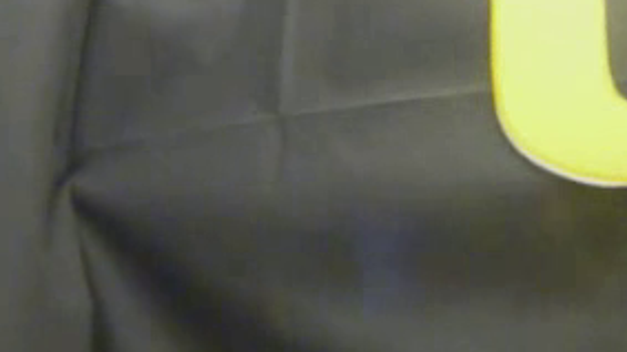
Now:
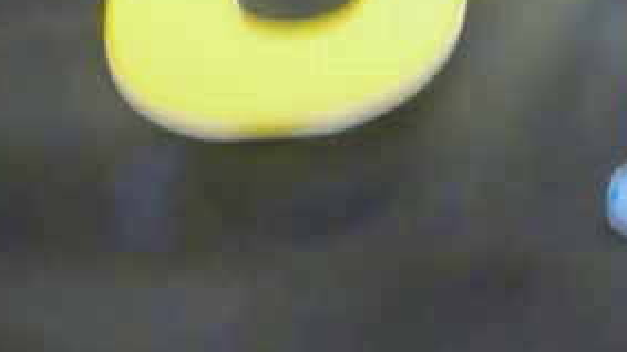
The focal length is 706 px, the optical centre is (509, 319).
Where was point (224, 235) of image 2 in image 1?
[603, 271]
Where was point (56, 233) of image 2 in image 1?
[440, 269]
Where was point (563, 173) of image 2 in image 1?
out of view
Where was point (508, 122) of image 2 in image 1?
out of view
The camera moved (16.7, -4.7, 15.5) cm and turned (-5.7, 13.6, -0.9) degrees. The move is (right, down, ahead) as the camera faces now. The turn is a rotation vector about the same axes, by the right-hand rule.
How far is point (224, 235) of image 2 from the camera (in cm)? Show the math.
Match in image 1: (603, 271)
Lens distortion: too large to triangulate
Depth ≈ 56.1 cm
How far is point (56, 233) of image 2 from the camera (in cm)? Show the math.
Match in image 1: (440, 269)
Lens distortion: too large to triangulate
Depth ≈ 54.6 cm
